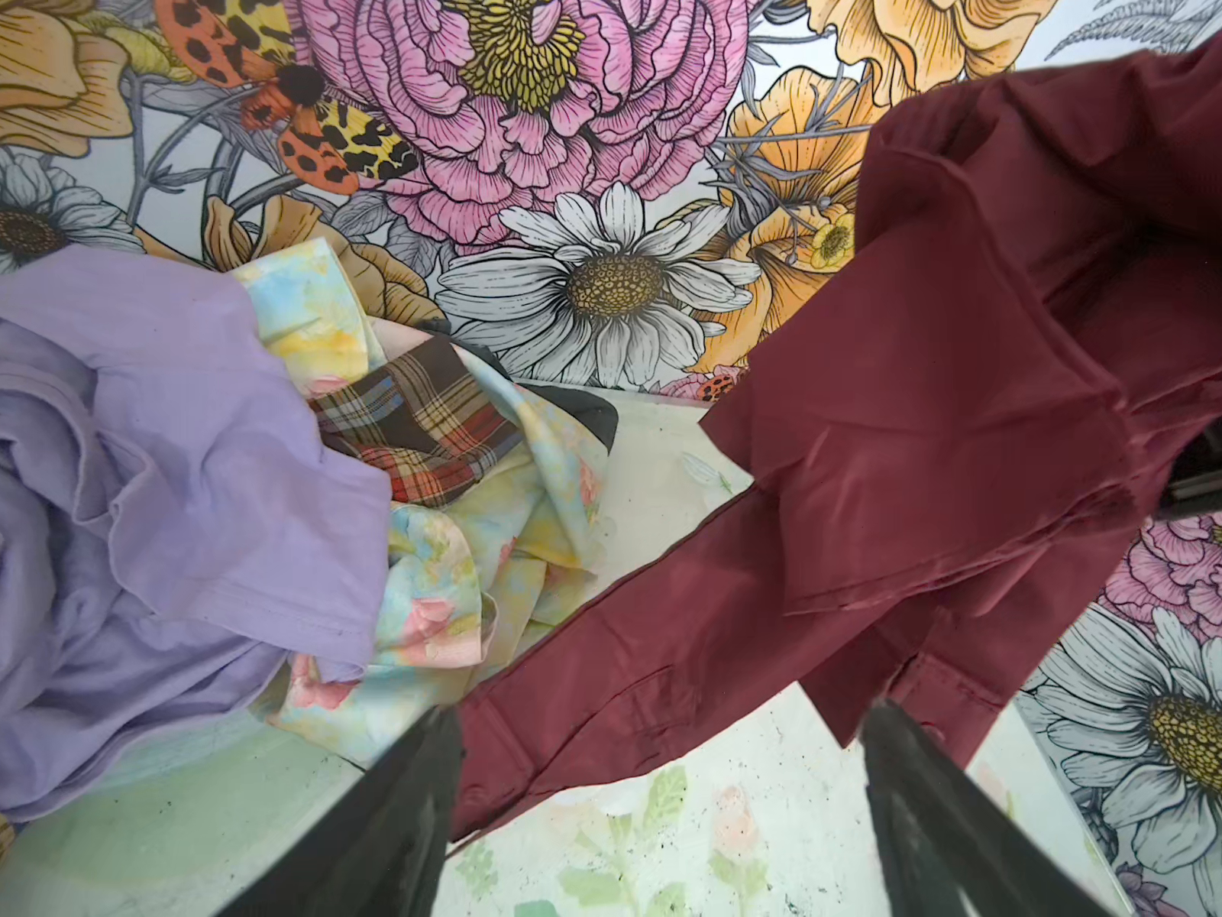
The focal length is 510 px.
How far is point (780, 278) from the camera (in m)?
0.61
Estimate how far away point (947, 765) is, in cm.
7.7
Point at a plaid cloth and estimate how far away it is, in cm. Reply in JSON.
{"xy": [416, 418], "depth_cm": 38.2}
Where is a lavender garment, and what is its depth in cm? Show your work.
Pixel: (172, 542)
Edge pixels: (169, 263), (169, 724)
Span in the image = 724 - 263 = 461 px
Actual span ≈ 23.9 cm
Distance = focal length × actual span / span in the image = 510 × 23.9 / 461 = 26.4 cm
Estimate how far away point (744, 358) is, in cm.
70.1
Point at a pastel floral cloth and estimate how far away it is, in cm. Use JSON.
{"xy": [493, 558], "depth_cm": 36.5}
